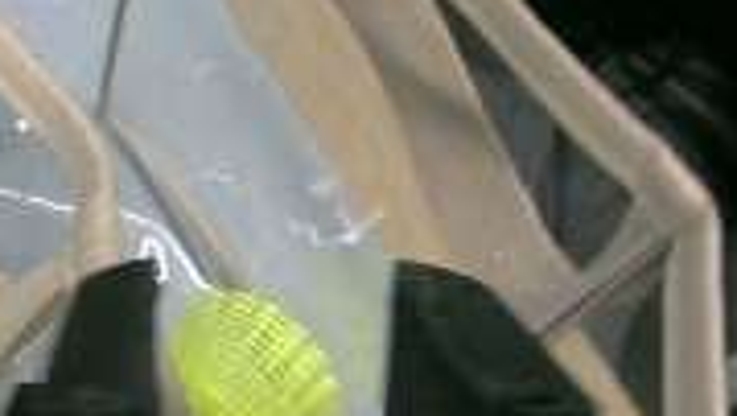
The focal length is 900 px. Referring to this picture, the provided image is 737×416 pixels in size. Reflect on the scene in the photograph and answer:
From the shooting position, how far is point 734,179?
5.515ft

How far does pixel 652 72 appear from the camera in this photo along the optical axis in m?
1.775

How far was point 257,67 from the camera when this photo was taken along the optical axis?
45.7cm

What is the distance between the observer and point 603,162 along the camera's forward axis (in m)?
0.187

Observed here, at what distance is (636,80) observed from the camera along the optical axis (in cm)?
173.7

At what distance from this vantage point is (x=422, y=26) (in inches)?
9.43

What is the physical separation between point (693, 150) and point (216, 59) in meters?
1.384

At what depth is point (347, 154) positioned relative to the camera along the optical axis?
17.65 inches

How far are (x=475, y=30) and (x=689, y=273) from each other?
0.233 feet

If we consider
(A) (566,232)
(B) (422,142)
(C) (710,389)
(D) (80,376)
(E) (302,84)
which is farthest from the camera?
(E) (302,84)

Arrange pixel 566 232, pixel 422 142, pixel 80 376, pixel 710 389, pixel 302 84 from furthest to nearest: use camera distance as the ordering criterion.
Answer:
pixel 302 84
pixel 422 142
pixel 566 232
pixel 710 389
pixel 80 376

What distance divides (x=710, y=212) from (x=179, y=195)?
0.254 metres

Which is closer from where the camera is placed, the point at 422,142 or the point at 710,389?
the point at 710,389

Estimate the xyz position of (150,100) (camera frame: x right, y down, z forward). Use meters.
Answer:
(-0.102, -0.050, 0.411)

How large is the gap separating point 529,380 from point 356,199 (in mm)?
354

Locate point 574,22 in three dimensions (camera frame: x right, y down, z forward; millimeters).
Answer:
(336, -310, 1636)

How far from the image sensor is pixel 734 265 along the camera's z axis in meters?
1.561

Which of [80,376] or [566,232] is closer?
[80,376]

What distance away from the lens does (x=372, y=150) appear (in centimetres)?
45.7

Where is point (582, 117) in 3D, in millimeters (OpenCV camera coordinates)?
(40, -17, 187)

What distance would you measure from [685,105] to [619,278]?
1.655 metres

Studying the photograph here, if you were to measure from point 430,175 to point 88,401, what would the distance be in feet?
0.581
